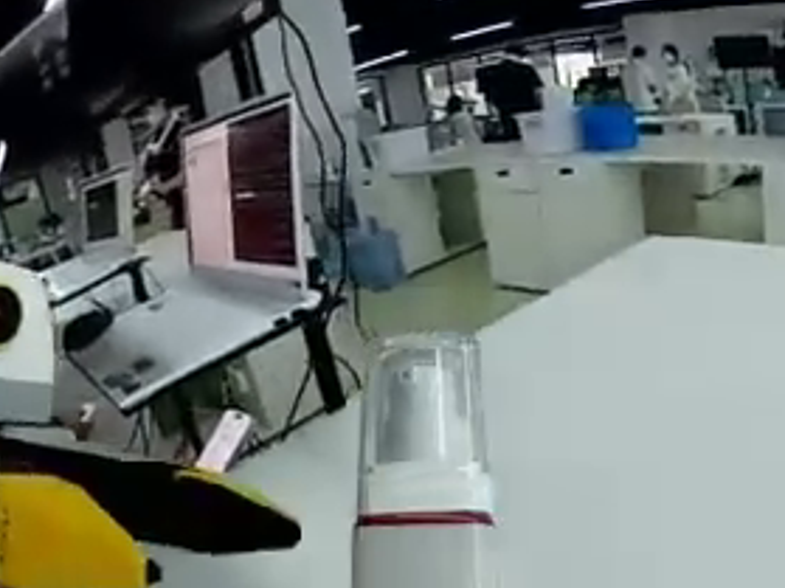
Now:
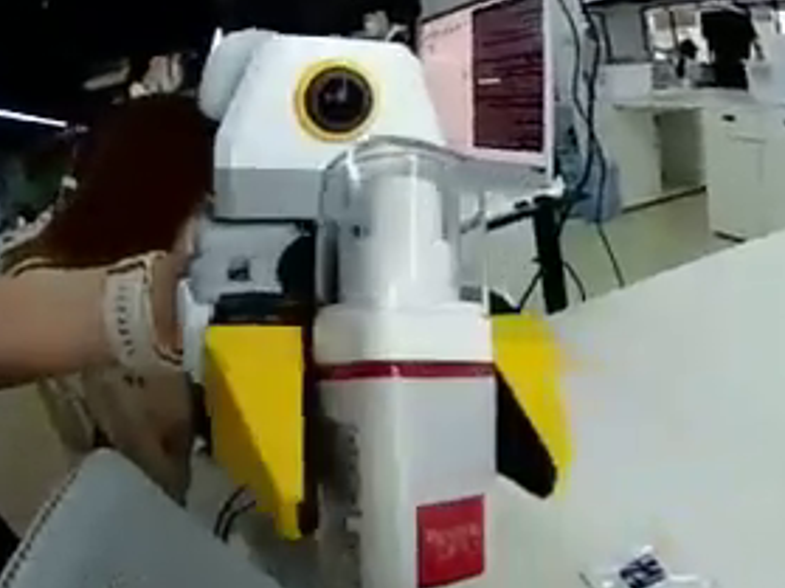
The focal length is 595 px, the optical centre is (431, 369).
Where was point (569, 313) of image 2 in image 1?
[348, 407]
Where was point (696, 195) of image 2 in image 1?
[478, 250]
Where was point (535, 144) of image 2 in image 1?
[289, 258]
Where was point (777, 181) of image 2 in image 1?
[557, 226]
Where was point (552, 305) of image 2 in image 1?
[331, 401]
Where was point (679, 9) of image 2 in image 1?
[458, 65]
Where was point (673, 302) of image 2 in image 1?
hidden
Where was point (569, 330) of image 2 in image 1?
[347, 427]
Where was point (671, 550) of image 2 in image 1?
out of view
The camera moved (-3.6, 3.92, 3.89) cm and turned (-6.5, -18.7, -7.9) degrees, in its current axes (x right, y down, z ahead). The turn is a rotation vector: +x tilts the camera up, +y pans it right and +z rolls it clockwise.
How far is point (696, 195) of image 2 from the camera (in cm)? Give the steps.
In image 1: (478, 250)
Lens distortion: too large to triangulate
Depth ≈ 364.0 cm
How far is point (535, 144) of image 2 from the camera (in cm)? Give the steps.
In image 1: (289, 258)
Lens distortion: too large to triangulate
Depth ≈ 60.8 cm
